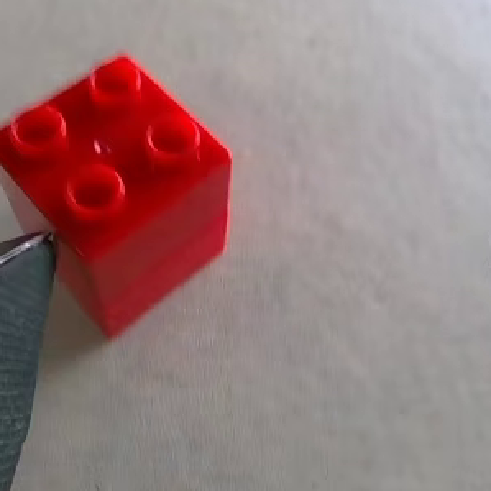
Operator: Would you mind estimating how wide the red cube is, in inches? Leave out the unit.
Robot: 1.2
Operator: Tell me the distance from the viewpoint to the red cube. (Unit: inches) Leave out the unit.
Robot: 4.3
